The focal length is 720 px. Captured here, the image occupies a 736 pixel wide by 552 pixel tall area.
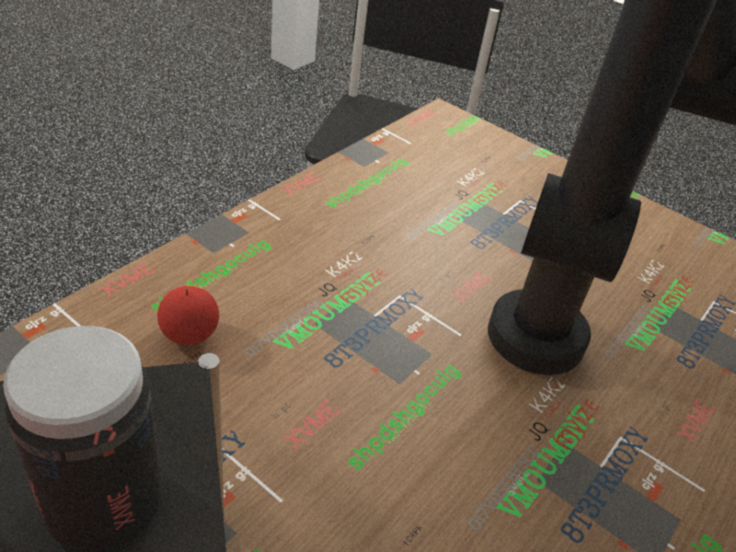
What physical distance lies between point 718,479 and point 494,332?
0.967ft

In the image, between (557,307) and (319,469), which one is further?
(557,307)

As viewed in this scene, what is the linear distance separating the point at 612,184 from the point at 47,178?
229.9 centimetres

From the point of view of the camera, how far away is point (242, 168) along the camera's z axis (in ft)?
8.926

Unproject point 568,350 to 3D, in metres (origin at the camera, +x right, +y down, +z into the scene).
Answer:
(0.242, 0.090, 0.867)

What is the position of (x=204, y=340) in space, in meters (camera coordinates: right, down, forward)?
(-0.195, 0.078, 0.857)

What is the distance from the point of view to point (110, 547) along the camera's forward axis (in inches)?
16.29

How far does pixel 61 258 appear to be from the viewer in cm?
224.3

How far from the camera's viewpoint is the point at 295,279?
3.139 feet

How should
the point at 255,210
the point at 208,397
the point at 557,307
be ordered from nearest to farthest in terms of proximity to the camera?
the point at 208,397 → the point at 557,307 → the point at 255,210

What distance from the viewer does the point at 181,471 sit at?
46.4 cm

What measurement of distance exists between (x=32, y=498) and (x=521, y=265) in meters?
0.748

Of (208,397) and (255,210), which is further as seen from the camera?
(255,210)

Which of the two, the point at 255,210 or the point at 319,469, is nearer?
the point at 319,469

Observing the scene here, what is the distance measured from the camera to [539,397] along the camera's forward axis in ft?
2.794

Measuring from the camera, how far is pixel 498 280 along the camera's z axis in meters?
1.004

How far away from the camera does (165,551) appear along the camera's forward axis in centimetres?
42.3

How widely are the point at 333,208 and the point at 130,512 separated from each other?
0.725 meters

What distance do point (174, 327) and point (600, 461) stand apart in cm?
49.8

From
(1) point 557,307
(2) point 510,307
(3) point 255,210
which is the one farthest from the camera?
(3) point 255,210

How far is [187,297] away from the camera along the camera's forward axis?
0.816 meters

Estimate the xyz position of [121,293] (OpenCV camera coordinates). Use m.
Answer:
(-0.309, 0.023, 0.899)

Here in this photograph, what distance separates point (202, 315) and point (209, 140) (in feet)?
7.069
